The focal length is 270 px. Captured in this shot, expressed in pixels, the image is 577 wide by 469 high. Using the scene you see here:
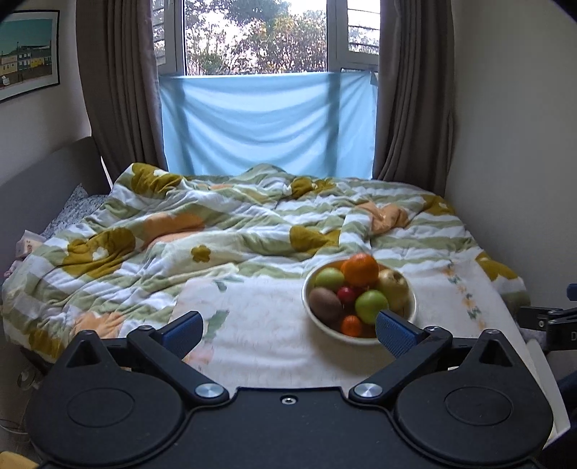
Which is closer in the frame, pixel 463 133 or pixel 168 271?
pixel 168 271

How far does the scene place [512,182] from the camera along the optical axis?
0.79 meters

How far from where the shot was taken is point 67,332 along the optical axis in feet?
1.94

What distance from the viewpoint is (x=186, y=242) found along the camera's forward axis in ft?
2.79

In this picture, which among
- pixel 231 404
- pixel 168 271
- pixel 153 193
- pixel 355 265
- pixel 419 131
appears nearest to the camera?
pixel 231 404

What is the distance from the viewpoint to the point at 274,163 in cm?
157.8

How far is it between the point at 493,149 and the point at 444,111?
1.350 feet

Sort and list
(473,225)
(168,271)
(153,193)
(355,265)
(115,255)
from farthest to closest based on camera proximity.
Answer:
(473,225) → (153,193) → (115,255) → (168,271) → (355,265)

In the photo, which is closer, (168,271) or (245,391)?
(245,391)

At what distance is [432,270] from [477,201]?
84.9 centimetres

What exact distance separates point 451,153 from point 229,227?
1.25 m

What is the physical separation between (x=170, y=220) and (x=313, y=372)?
799mm

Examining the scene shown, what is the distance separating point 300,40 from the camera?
3.855 ft

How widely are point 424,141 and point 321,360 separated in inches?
56.23

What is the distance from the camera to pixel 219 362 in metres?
0.36

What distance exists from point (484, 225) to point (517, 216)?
235 millimetres

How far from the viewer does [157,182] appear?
1027 mm

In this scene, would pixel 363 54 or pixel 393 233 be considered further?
pixel 363 54

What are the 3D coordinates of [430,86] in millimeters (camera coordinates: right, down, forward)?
(762, -897, 1105)

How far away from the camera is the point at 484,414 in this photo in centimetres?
4.3

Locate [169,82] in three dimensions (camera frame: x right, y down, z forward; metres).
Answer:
(-0.703, -1.000, 1.241)

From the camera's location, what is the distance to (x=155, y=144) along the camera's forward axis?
132.2cm

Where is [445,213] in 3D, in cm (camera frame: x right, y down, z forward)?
(72.4, -18.1, 108.5)
